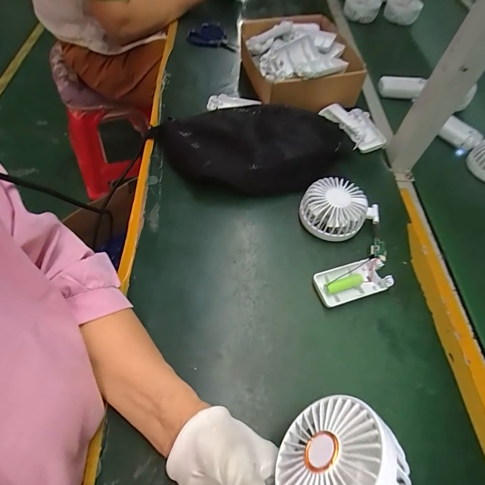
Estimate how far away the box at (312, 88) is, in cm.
60.8
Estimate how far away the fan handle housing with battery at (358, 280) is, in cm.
40.1
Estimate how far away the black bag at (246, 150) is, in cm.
47.8
